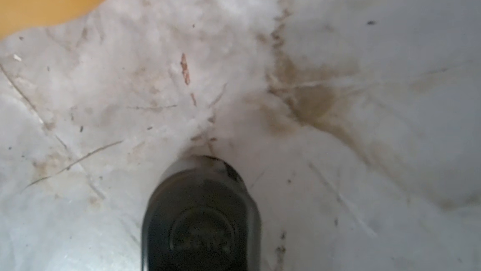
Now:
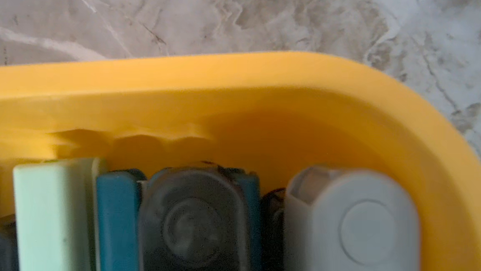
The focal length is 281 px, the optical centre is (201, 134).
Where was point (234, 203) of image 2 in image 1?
moved
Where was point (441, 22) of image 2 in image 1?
out of view
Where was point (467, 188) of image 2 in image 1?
out of view
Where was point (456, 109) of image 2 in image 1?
out of view
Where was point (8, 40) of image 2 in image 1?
out of view
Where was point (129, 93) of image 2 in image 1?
out of view
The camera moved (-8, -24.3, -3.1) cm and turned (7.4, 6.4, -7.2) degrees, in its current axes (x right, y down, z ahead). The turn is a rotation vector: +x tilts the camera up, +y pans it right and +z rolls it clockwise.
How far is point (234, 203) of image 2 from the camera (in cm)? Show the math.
In image 1: it moved, so can't triangulate
Depth ≈ 7.0 cm
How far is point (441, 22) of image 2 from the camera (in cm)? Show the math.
In image 1: out of view, so can't triangulate
Depth ≈ 13.8 cm
